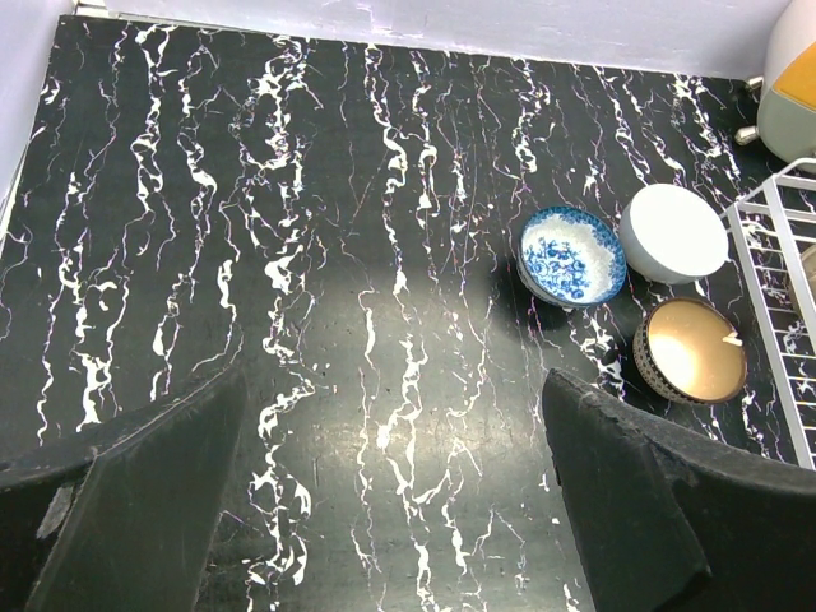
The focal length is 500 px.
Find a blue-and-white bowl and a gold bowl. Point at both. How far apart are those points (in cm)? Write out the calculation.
Blue-and-white bowl: pixel (570, 255), depth: about 56.2 cm
Gold bowl: pixel (690, 353), depth: about 52.7 cm
Gap across the image: about 15.9 cm
Depth gap = 56.2 - 52.7 = 3.5 cm
Total distance = sqrt(gap across the image^2 + depth gap^2) = sqrt(15.9^2 + 3.5^2) = 16.3 cm
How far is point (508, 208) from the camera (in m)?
0.593
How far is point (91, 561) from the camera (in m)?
0.073
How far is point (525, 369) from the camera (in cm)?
51.5
